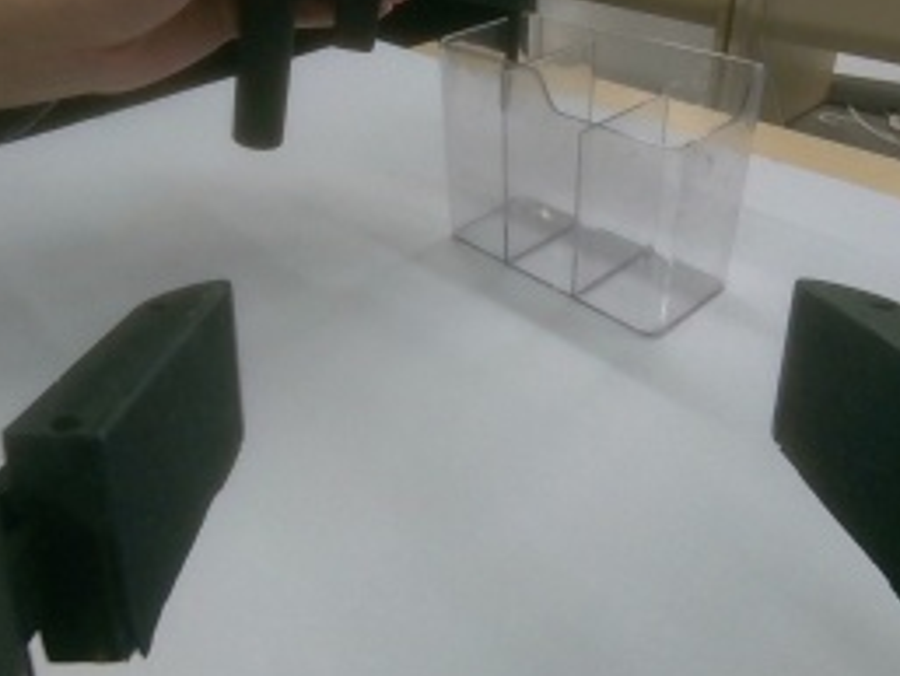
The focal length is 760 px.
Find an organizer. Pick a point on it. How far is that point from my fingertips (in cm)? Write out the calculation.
Where the fingertips would meet: at (499, 317), depth ~ 11.2 cm
Organizer: at (607, 239), depth ~ 30.8 cm
Forward = object depth - fingertip depth = 30.8 - 11.2 = 19.6 cm
Right of the fingertips ~ 5.9 cm
Down from the fingertips ~ -2.0 cm
Distance = sqrt(forward**2 + right**2 + down**2) = sqrt(19.6**2 + 5.9**2 + (-2.0)**2) = 20.6 cm
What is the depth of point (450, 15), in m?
1.26
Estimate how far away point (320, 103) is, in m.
0.56
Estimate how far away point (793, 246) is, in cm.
36.8
